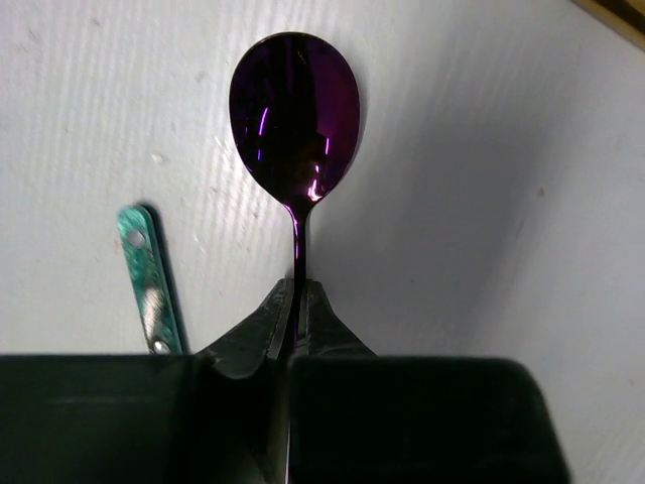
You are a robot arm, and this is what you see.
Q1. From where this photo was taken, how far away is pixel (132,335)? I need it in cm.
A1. 16.2 centimeters.

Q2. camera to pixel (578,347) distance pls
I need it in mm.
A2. 148 millimeters.

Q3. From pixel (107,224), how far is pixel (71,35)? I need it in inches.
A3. 2.5 inches.

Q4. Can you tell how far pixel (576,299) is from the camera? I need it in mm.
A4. 142 millimeters.

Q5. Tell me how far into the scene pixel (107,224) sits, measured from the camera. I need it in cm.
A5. 14.7 centimeters.

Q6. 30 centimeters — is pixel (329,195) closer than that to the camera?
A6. Yep.

